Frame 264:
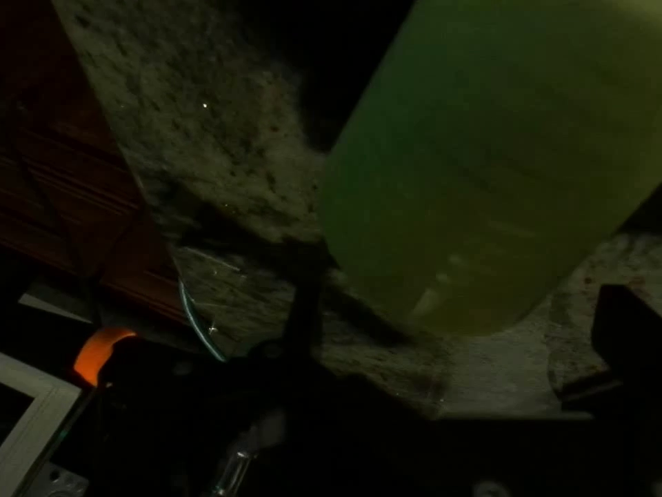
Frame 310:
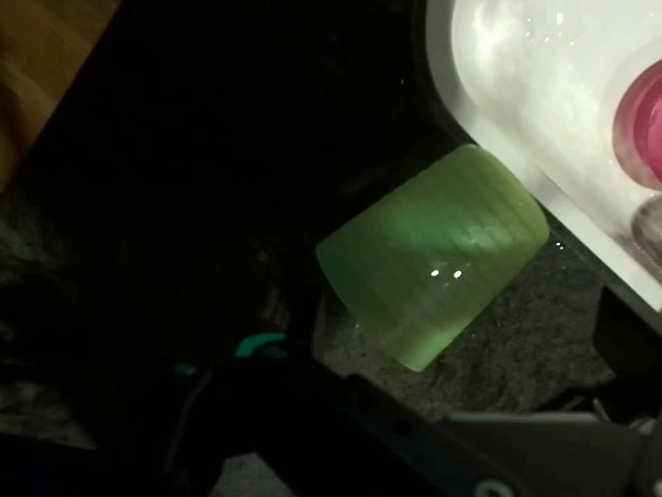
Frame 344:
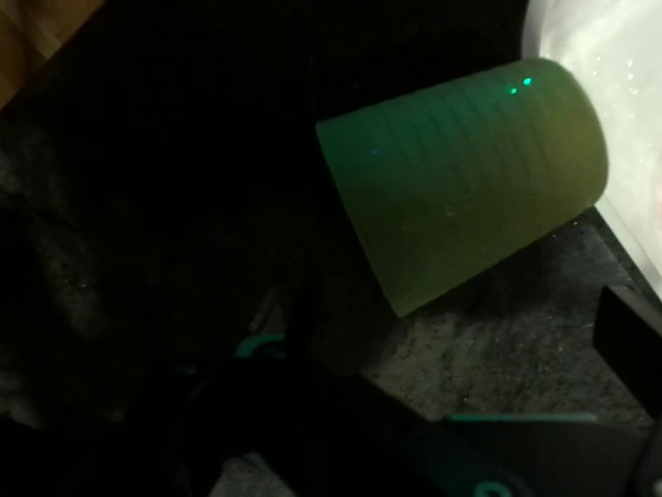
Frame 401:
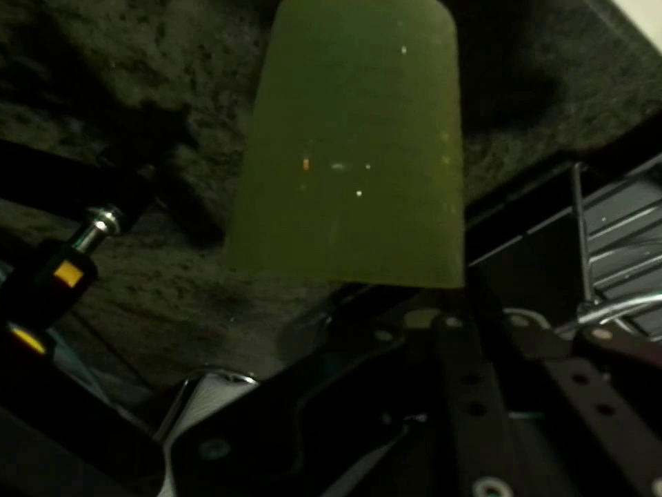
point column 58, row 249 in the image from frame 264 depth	88 cm
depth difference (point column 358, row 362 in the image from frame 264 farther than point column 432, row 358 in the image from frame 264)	8 cm
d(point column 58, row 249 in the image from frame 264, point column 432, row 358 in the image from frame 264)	74 cm
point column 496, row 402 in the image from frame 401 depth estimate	9 cm
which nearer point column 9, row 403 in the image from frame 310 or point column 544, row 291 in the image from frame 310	point column 544, row 291 in the image from frame 310
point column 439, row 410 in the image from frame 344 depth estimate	25 cm
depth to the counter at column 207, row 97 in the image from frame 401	32 cm
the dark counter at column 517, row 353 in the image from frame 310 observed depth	29 cm
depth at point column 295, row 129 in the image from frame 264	21 cm
